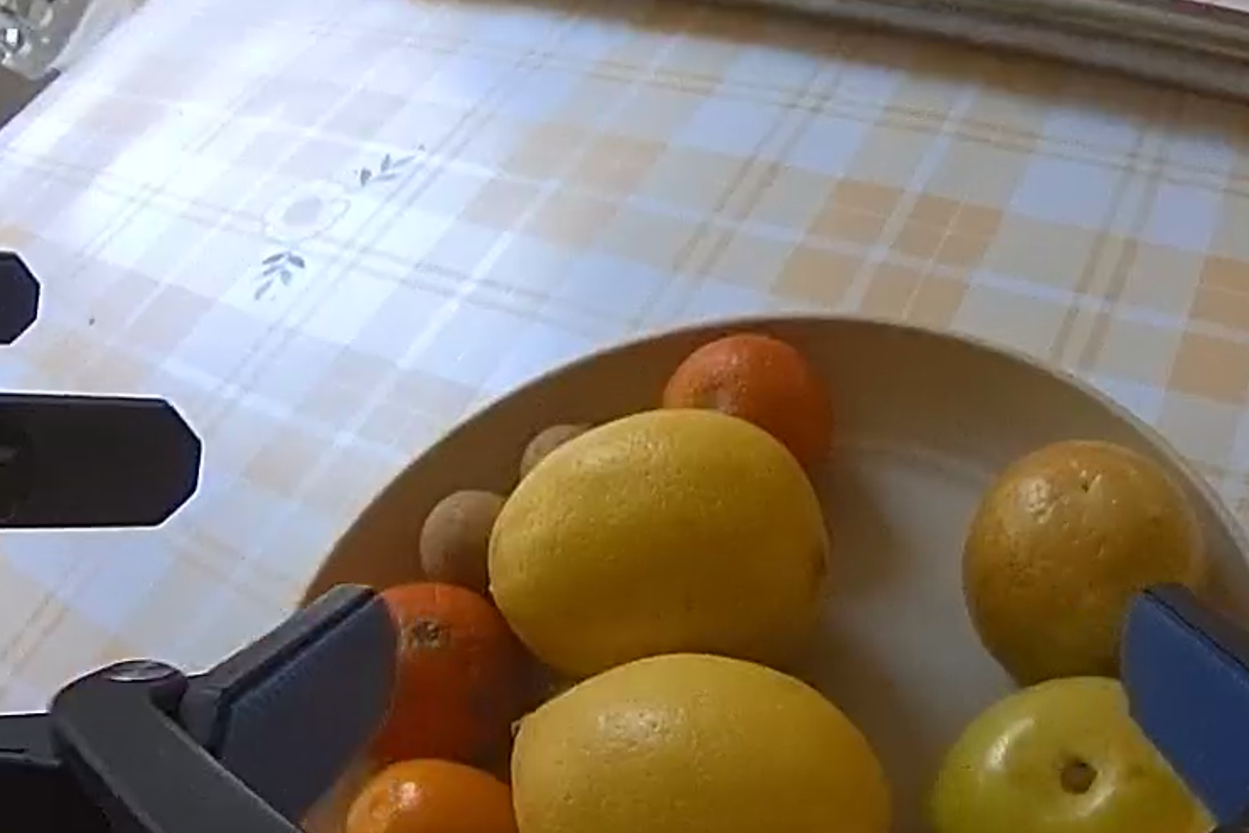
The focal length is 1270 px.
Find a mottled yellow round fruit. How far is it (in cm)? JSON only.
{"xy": [1074, 552], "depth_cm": 21.1}
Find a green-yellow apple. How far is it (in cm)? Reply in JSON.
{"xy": [1049, 813], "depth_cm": 17.9}
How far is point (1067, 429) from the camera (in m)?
0.26
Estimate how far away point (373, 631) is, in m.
0.12
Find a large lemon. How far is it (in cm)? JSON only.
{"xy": [661, 538], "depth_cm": 21.5}
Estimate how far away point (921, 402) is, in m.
0.28
